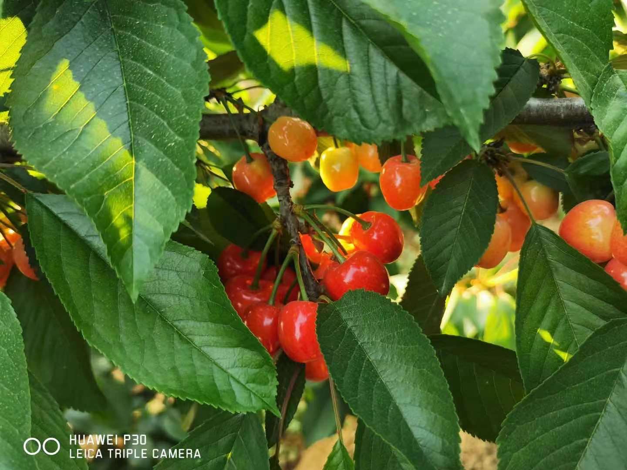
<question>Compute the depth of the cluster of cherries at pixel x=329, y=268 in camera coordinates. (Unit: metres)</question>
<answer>0.345 m</answer>
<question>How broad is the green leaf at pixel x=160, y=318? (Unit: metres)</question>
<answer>0.042 m</answer>
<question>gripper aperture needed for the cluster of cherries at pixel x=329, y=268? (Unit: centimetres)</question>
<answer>7.0 cm</answer>
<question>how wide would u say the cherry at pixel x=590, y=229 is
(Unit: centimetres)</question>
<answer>2.3 cm</answer>
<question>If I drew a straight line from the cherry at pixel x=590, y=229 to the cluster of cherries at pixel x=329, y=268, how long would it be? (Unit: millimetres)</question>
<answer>96 mm</answer>
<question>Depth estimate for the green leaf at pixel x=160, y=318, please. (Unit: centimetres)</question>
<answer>28.3 cm</answer>
